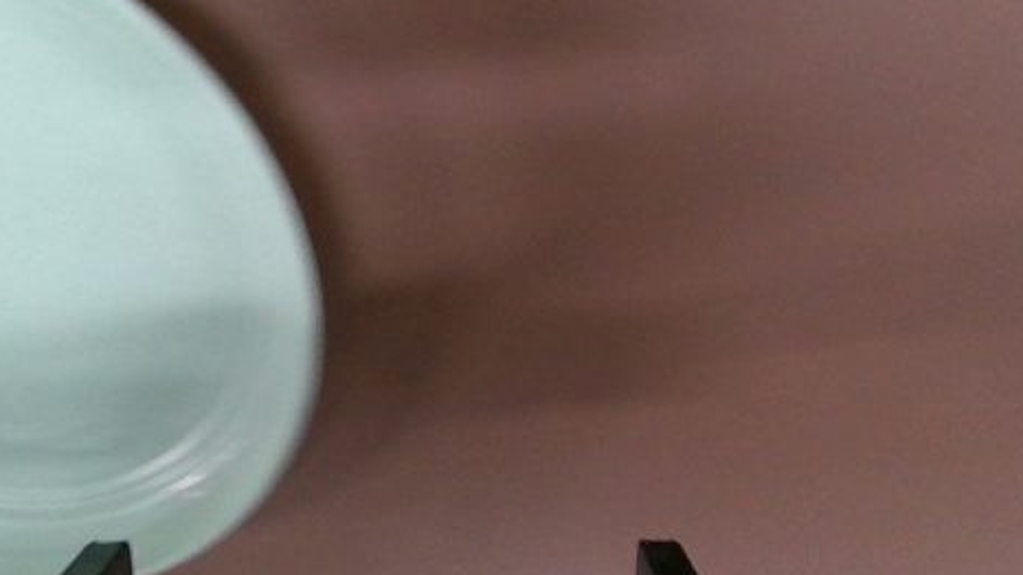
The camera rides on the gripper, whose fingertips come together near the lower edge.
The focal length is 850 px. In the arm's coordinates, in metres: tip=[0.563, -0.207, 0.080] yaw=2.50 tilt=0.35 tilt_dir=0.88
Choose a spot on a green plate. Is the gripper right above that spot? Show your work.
Green plate: pixel (20, 141)
Going straight down, the gripper lands at: (409, 326)
Offset right in the image ≈ -0.099 m
Offset up in the image ≈ 0.059 m
Image right, in the arm's axes = (cos(yaw), sin(yaw)) = (cos(2.50), sin(2.50)) = (-0.801, 0.598)
Image up, in the arm's axes = (-sin(yaw), cos(yaw)) = (-0.598, -0.801)
Move = offset right × image right + offset up × image up = -0.099 × (-0.801, 0.598) + 0.059 × (-0.598, -0.801) = (0.044, -0.106) m
Target = tip + move = (0.563, -0.207) + (0.044, -0.106) = (0.607, -0.313) m
Length of the move = √(0.044² + (-0.106)²) = 0.115 m
Lined up (within 0.02 m)? 0.115 ≥ 0.02, so no
